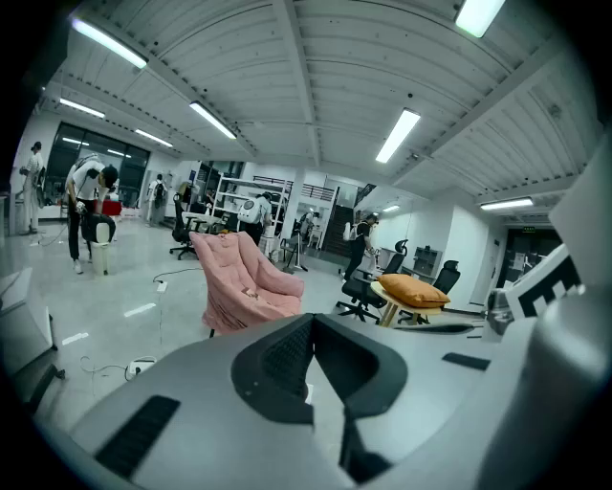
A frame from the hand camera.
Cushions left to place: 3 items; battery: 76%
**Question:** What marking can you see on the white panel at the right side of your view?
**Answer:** It has a bold black-and-white blocky pattern, like part of a fiducial marker.

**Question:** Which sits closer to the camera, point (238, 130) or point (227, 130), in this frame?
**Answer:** Point (227, 130).

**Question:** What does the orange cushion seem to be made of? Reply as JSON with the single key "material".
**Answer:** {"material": "fabric"}

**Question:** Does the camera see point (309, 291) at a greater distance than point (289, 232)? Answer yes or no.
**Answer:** No.

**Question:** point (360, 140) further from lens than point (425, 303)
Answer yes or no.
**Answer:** Yes.

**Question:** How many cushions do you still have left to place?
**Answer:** 3 items

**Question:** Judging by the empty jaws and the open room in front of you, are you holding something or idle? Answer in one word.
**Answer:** Idle

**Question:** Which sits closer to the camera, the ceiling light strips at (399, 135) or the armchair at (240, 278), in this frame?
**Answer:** The armchair.

